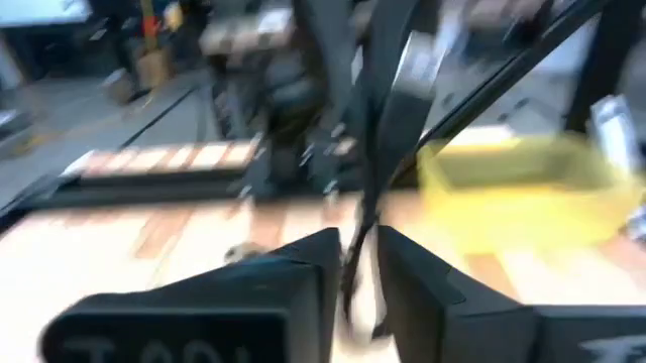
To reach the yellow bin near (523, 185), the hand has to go right.
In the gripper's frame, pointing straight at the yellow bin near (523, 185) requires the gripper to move down.
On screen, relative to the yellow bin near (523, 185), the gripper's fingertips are lower.
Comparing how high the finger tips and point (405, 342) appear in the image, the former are higher.
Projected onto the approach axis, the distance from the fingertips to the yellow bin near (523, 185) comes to 0.282 meters.
